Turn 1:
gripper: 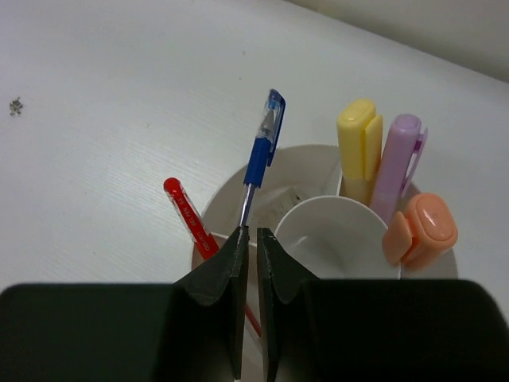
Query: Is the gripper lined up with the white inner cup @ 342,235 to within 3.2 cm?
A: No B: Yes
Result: A
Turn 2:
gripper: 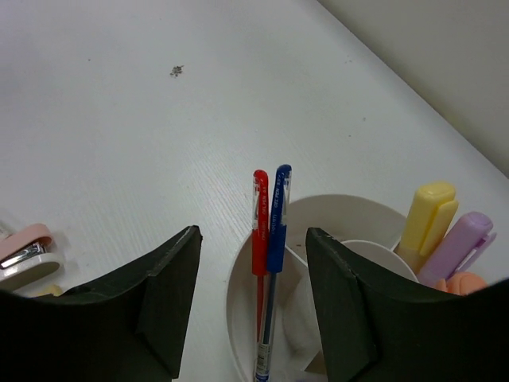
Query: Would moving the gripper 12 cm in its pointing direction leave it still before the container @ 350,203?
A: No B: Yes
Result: A
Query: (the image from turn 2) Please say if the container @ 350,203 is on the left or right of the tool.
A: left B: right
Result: B
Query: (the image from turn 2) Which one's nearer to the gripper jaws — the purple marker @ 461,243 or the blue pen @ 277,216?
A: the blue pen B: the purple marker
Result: A
